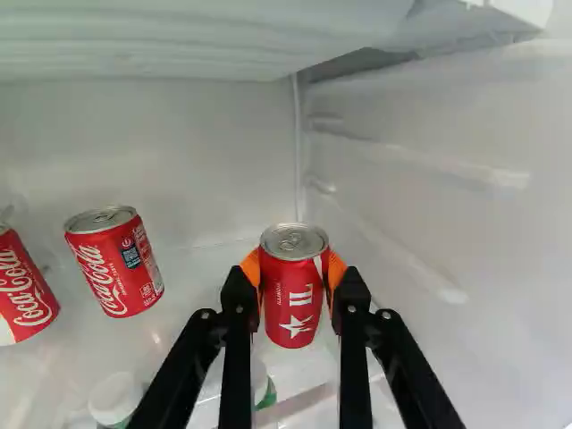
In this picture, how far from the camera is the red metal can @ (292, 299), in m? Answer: ~0.17 metres
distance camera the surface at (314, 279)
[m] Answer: ~0.17 metres
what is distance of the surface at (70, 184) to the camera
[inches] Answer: ~10 inches
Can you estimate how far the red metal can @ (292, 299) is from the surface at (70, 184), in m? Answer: ~0.32 metres
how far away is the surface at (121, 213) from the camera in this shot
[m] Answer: ~0.21 metres
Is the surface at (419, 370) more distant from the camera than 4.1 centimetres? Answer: Yep
